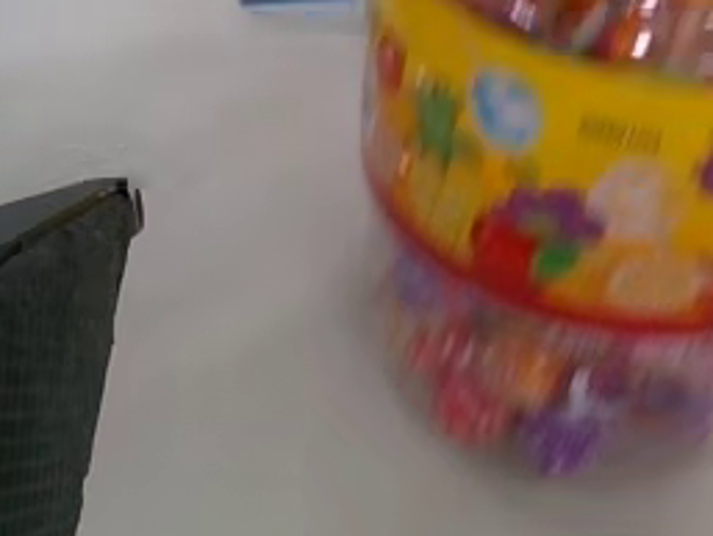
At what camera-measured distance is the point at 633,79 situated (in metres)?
0.22

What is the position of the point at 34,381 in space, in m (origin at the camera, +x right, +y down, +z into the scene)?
(-0.023, 0.008, 0.082)

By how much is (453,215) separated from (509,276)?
2.1cm

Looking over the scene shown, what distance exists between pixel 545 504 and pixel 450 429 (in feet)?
0.12

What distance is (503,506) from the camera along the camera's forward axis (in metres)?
0.33

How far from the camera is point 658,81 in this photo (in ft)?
0.73

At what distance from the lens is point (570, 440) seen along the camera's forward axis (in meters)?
0.32

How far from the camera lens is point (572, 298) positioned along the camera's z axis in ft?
0.90

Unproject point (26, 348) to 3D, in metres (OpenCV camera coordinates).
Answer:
(-0.023, 0.005, 0.080)

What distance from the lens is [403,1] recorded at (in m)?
0.25

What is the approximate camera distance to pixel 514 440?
0.33 meters

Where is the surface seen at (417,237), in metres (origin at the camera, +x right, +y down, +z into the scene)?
(0.016, -0.008, 0.289)

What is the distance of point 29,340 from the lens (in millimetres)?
80

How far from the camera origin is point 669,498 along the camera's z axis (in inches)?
13.07
